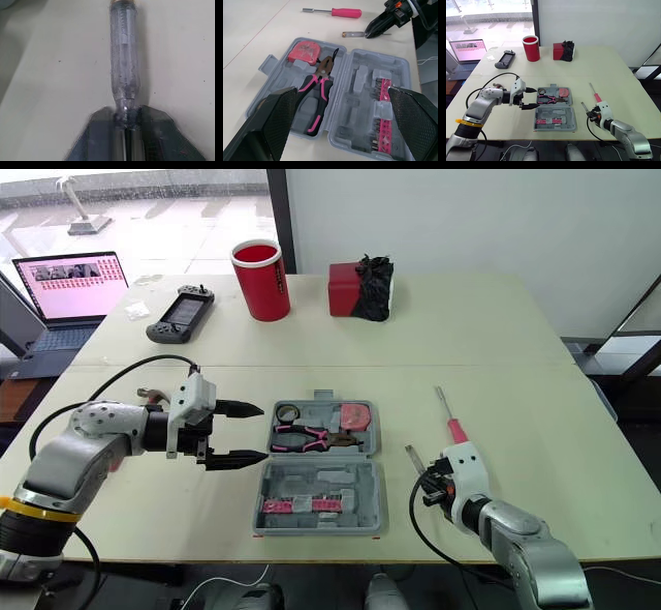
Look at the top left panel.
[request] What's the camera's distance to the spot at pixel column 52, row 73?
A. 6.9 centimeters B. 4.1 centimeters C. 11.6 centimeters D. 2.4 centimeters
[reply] C.
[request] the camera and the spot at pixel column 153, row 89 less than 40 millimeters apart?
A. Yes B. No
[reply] B.
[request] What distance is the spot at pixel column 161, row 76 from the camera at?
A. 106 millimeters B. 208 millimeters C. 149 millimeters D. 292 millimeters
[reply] A.
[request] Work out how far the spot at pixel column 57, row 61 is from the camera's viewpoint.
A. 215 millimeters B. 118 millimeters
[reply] B.
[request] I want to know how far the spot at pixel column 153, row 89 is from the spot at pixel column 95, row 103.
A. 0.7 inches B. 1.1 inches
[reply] B.
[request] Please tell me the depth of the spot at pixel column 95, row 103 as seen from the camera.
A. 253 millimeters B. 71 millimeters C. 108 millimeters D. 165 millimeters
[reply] C.
